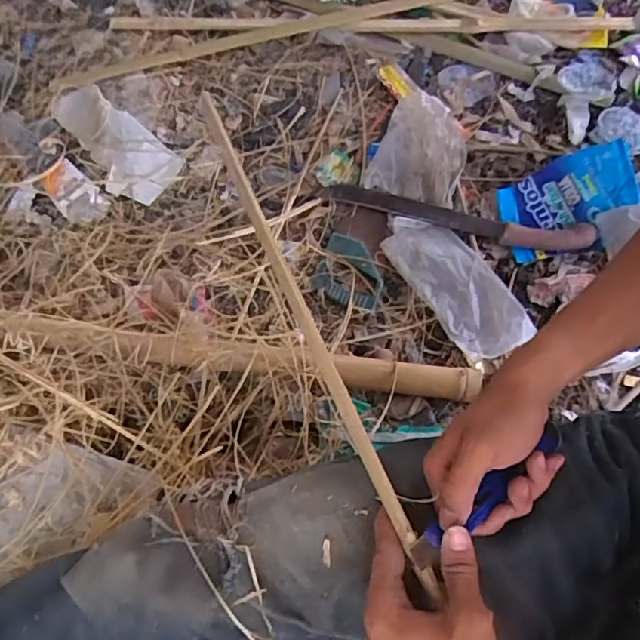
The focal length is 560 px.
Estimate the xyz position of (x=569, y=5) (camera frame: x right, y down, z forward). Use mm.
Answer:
(416, -518, 973)

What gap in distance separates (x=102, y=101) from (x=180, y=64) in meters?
0.151

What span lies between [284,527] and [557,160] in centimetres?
67.0

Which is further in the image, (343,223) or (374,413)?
(343,223)

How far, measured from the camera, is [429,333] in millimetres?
791

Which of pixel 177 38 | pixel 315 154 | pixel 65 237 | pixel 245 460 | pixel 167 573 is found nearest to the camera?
pixel 167 573

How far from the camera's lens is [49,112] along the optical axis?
95.9 cm

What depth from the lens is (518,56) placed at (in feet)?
3.170

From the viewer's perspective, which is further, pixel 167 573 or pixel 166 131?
pixel 166 131

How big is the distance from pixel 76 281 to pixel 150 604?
19.51 inches

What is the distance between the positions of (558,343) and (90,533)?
20.31 inches

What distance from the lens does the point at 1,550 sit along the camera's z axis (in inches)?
22.60

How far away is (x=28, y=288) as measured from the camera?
0.809m

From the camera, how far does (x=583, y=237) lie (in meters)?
0.821

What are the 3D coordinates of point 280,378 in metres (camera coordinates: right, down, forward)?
(-0.050, 0.076, 0.706)

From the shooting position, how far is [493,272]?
0.809 meters

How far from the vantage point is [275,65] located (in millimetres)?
1017

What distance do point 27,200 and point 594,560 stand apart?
88.6 centimetres

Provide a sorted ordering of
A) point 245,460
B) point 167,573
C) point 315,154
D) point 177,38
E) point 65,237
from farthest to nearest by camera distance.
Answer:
point 177,38
point 315,154
point 65,237
point 245,460
point 167,573

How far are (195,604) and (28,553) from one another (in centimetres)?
27.9

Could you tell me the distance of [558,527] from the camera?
1.291 feet

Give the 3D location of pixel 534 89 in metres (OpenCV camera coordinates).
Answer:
(0.354, -0.374, 0.951)

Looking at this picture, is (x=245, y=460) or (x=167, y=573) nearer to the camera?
(x=167, y=573)
